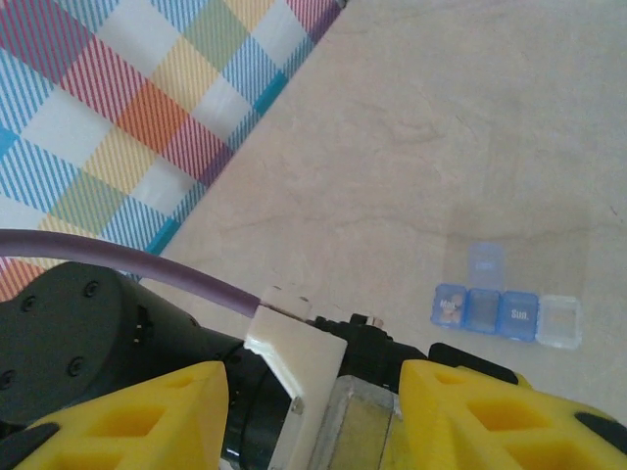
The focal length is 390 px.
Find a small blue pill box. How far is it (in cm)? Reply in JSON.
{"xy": [516, 322], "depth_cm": 31.6}
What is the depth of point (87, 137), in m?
0.579
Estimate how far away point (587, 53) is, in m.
0.401
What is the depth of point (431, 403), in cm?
7.2
